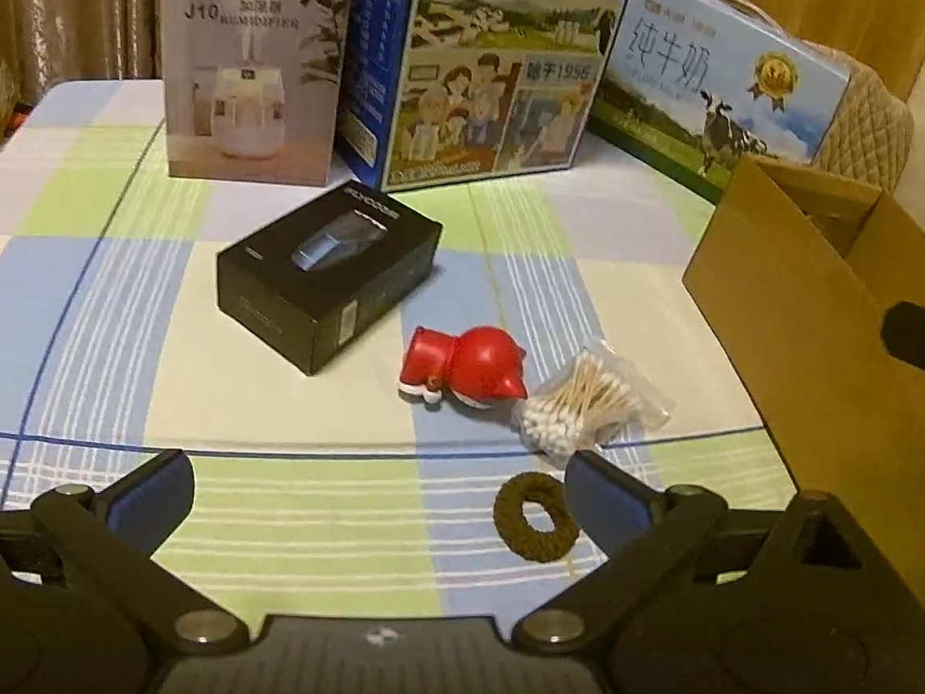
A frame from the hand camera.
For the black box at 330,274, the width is 3.5 inches.
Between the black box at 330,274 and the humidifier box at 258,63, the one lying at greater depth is the humidifier box.
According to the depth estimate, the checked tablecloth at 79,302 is 13.9 inches from the camera.
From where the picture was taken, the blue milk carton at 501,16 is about 16.0 inches away.
